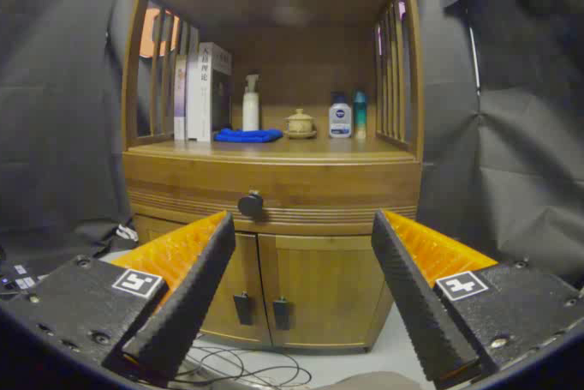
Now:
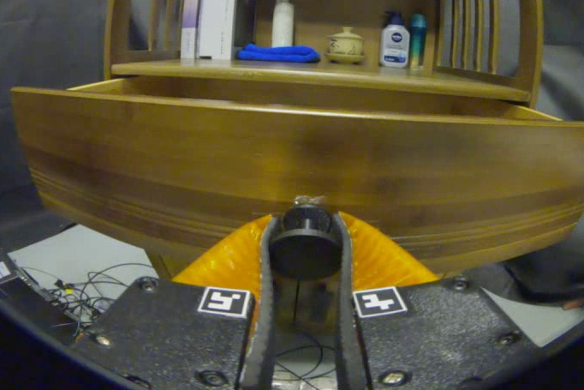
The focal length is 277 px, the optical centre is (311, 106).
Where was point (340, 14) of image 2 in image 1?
[298, 95]
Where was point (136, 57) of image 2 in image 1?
[143, 142]
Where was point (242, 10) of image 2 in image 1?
[218, 101]
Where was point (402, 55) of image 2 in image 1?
[346, 127]
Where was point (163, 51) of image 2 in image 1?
[161, 135]
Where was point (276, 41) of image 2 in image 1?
[245, 124]
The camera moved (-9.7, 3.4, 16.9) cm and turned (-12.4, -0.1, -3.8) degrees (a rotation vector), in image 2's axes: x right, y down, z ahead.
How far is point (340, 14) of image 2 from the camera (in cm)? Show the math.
Same point in image 1: (298, 95)
Lens distortion: too large to triangulate
Depth ≈ 58.2 cm
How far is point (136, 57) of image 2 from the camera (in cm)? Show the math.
Same point in image 1: (143, 142)
Lens distortion: too large to triangulate
Depth ≈ 33.9 cm
